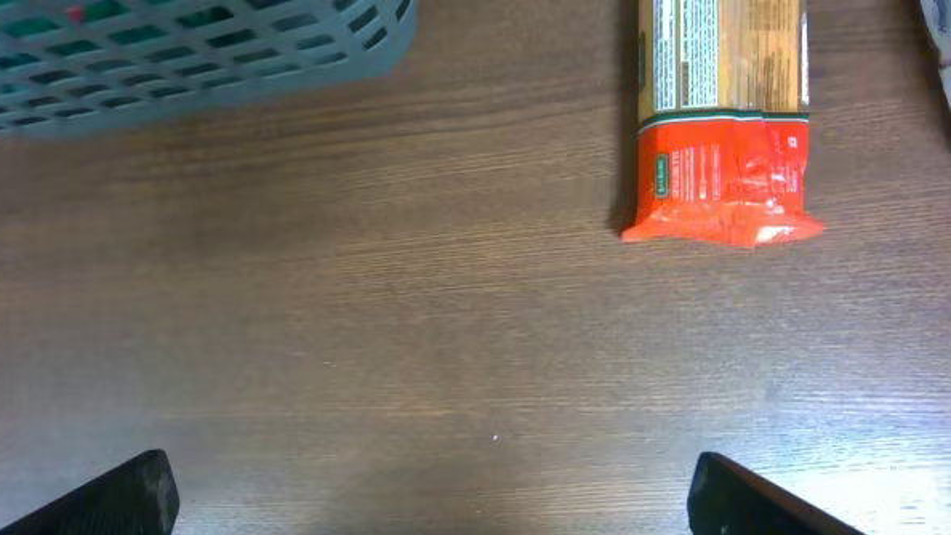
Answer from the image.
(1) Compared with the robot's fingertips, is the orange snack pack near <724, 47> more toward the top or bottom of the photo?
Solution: top
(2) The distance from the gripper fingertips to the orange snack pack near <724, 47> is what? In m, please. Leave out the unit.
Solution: 0.292
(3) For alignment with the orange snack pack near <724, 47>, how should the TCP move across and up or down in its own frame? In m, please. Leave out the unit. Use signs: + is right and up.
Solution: (0.155, 0.074)
